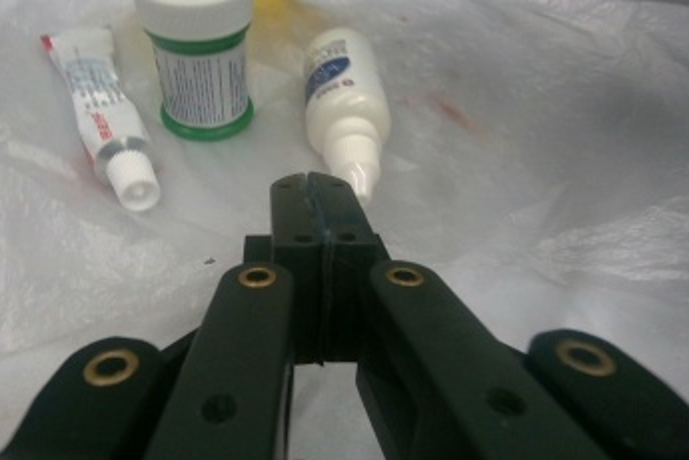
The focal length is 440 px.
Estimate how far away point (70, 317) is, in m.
0.127
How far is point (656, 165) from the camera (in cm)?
18.2
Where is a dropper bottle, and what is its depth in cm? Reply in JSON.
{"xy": [340, 99], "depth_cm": 16.1}
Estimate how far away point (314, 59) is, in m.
0.182
